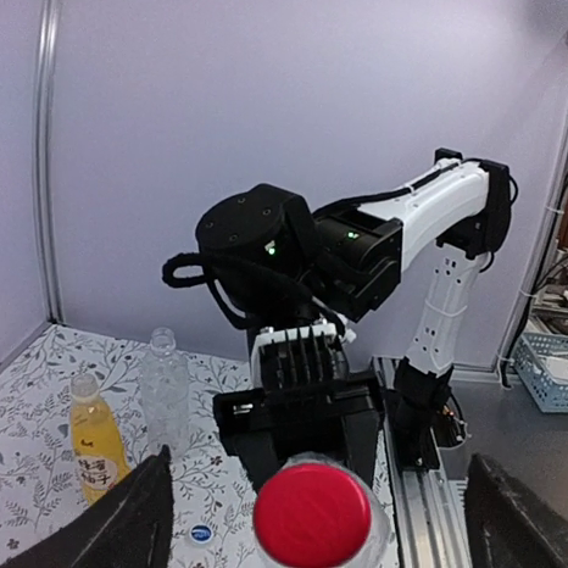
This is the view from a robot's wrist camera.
Q: Suppose a depth sensor read the red cap located at (312, 510) as exactly as far away as the orange-filled bottle located at (98, 446), and the reading for the orange-filled bottle located at (98, 446) was accurate. Was the reading for the red cap located at (312, 510) too low or too high?
A: Too high
Q: Reading the image from its left edge, does the red cap located at (312, 510) come later than the orange-filled bottle located at (98, 446)?
A: Yes
Q: Sorting objects by depth in ascending order, with depth measured from the camera, which comes last, the orange-filled bottle located at (98, 446) or the red cap located at (312, 510)?
A: The orange-filled bottle
Q: To list the orange-filled bottle located at (98, 446) ahead of the red cap located at (312, 510) when naming things across the image from one edge to the other, which edge, right or left, do you begin at?
A: Left
